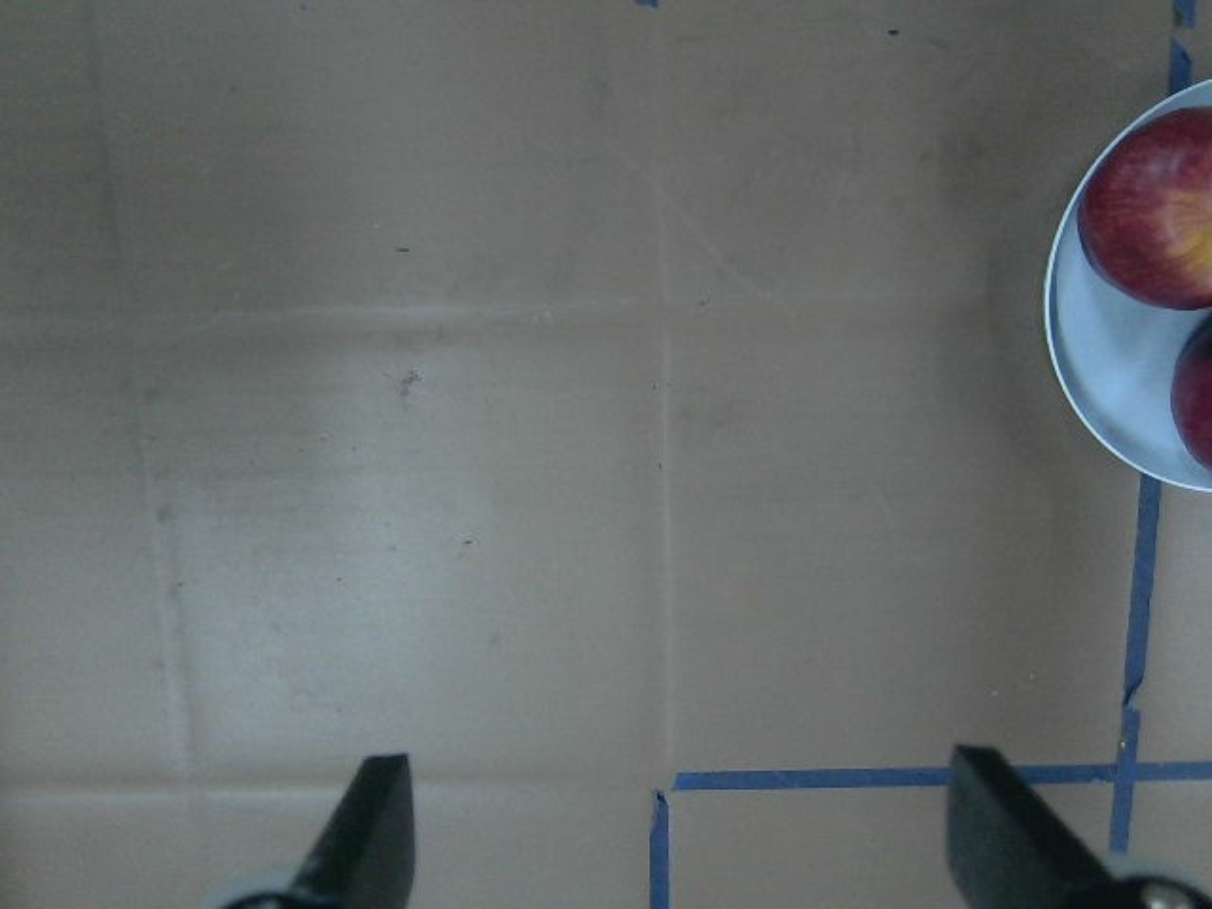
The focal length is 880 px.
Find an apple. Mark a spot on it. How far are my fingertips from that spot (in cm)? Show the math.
Where the fingertips would meet: at (674, 771), depth ≈ 16.0 cm
Apple: at (1146, 199), depth ≈ 33.5 cm
Ahead = object depth - fingertip depth = 33.5 - 16.0 = 17.5 cm
Right of the fingertips ≈ 19.3 cm
Down from the fingertips ≈ -15.5 cm
Straight-line distance = √(ahead² + right² + down²) = √(17.5² + 19.3² + (-15.5)²) = 30.3 cm
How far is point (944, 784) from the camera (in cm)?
44.5
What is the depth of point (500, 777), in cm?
44.8
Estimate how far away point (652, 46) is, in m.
0.391
